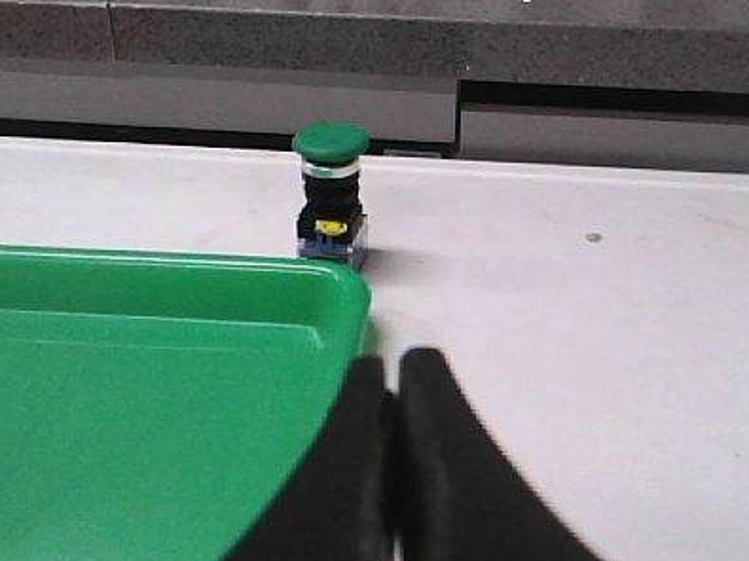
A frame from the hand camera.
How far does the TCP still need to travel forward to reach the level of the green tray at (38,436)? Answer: 21.7 cm
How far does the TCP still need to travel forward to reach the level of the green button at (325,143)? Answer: 33.1 cm
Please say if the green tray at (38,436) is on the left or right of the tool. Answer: left
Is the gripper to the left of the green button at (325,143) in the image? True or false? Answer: false
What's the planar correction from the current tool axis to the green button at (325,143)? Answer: 3.3 cm left and 7.5 cm down
